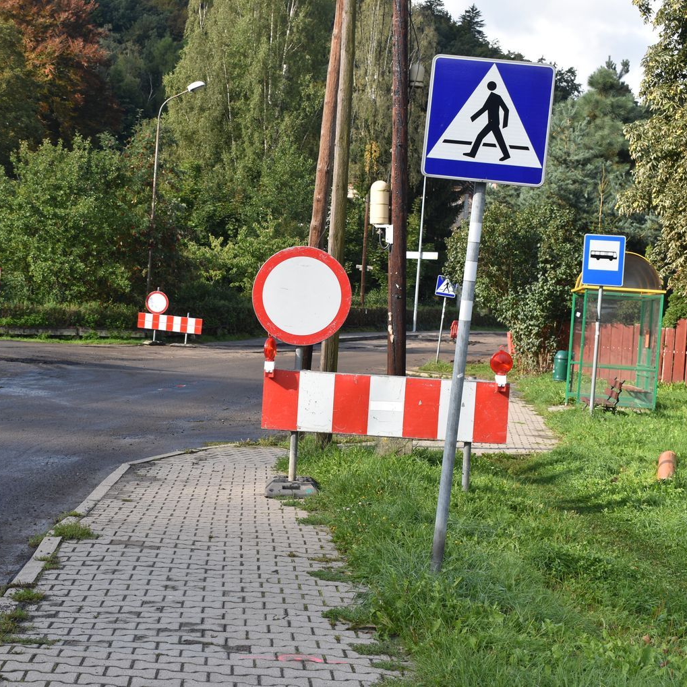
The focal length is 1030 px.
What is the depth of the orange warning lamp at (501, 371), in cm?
877.3
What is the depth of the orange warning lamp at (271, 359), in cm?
909.4
